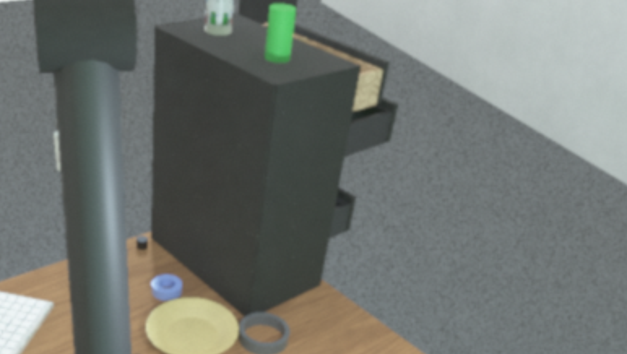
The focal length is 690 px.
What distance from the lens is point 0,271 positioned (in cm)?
238.3

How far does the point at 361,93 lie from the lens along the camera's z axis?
49.93 inches

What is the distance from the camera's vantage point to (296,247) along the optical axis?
1.303 m

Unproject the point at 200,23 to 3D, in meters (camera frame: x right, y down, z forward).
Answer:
(-0.215, -0.290, 1.317)

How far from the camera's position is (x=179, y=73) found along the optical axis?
1.252 m

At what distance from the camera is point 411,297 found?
8.584 ft

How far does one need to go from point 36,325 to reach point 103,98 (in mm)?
634

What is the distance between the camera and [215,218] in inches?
50.62

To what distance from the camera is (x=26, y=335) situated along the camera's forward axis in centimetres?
114.2

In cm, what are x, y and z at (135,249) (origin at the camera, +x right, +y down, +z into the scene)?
(-38.1, 15.3, 144.1)

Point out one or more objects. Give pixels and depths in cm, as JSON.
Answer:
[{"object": "cylinder", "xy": [280, 33], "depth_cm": 115.0}, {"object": "plate", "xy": [192, 328], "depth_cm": 123.9}]

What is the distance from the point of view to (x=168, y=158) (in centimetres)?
135.2
